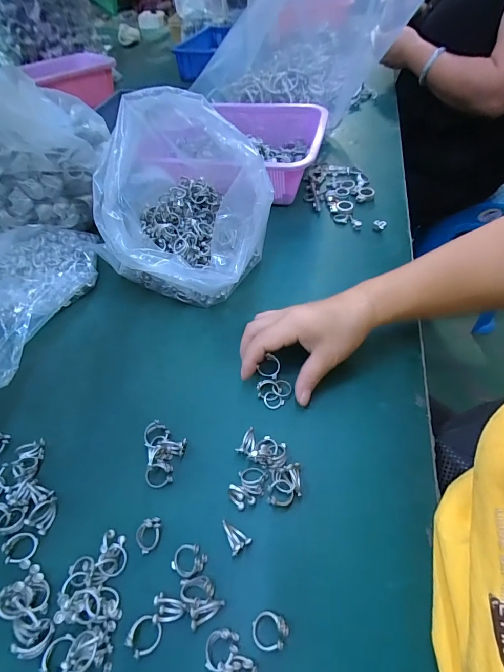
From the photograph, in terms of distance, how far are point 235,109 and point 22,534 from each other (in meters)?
0.679

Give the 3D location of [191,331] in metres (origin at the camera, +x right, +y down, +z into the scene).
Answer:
(-0.073, -0.006, 0.412)

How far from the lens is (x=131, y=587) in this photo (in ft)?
0.830

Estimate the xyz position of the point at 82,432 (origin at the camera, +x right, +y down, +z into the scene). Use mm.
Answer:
(-167, 94, 337)

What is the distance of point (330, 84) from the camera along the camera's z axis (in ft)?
2.452

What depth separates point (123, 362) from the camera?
1.270 feet

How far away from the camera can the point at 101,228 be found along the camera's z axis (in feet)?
1.150

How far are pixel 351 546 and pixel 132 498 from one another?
18.3cm

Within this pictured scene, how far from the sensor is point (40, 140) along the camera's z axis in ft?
1.329

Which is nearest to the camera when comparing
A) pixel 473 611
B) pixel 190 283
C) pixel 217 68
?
pixel 473 611

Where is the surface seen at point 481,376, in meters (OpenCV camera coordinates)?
(0.748, 0.133, 1.117)

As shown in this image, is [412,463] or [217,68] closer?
[412,463]

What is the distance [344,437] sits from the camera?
315 millimetres

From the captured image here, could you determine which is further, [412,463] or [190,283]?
[190,283]

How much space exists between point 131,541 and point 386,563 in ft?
0.645

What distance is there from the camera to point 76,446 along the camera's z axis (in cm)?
32.8

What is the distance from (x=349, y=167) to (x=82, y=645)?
675mm

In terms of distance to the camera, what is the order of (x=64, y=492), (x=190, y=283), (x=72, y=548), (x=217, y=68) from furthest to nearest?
(x=217, y=68)
(x=190, y=283)
(x=64, y=492)
(x=72, y=548)

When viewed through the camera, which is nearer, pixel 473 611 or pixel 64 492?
pixel 473 611

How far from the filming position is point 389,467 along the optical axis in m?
0.295

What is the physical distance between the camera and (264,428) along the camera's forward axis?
0.321 meters

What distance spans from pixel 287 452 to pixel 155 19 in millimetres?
1671

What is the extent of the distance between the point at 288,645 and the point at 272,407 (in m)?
0.174
